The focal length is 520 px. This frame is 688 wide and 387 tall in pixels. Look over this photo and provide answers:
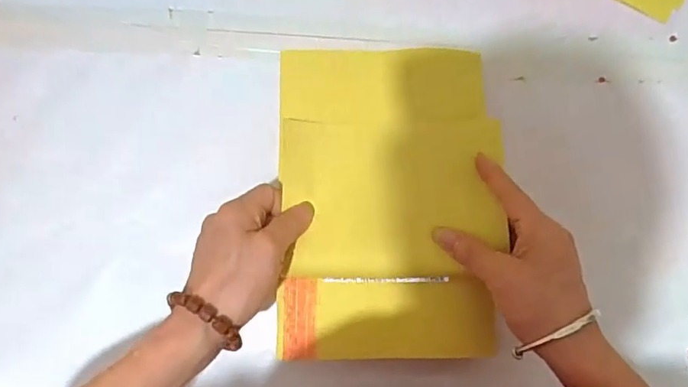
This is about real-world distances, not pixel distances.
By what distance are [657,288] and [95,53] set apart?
1.664 feet

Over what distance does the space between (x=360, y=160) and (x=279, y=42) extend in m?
0.158

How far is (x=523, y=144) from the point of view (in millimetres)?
438

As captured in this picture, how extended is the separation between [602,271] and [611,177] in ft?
0.258

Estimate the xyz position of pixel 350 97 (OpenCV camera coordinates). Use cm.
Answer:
(0.5, -7.2, 38.6)

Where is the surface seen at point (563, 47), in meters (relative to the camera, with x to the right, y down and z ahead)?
(0.189, -0.126, 0.442)

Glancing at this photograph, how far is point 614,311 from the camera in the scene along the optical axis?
41.0 cm

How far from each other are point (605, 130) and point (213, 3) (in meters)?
0.349

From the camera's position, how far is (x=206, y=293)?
0.301 meters

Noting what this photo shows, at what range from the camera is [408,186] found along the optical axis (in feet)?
1.199

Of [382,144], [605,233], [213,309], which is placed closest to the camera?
[213,309]

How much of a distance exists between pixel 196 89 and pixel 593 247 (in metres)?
0.372

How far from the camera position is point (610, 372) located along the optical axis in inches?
11.42

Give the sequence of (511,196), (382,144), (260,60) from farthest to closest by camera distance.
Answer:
(260,60)
(382,144)
(511,196)

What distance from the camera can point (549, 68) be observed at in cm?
44.0

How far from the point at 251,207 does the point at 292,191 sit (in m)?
0.045

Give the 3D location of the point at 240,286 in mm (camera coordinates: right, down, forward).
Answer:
(-60, 54, 303)

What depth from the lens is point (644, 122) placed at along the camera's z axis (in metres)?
0.426

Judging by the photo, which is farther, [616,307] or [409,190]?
[616,307]

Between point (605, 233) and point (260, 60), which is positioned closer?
point (605, 233)

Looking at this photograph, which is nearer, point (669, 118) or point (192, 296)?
point (192, 296)

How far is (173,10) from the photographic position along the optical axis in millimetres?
446

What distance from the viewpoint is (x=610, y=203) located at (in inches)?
16.77
